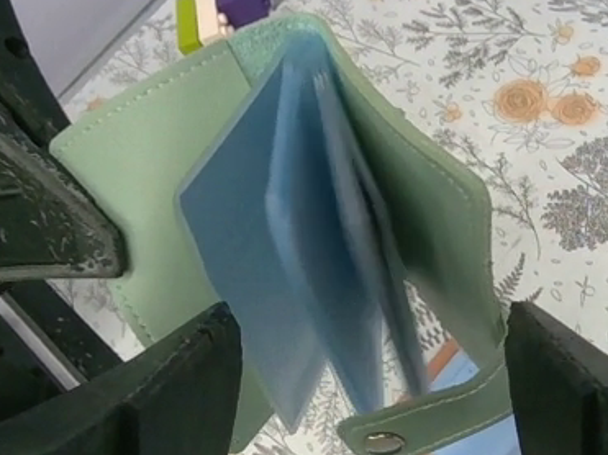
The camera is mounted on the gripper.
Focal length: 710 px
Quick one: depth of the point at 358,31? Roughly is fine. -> 61 cm
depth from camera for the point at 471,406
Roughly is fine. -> 16 cm
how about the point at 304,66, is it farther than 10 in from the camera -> no
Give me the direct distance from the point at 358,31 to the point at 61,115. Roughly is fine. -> 44 cm
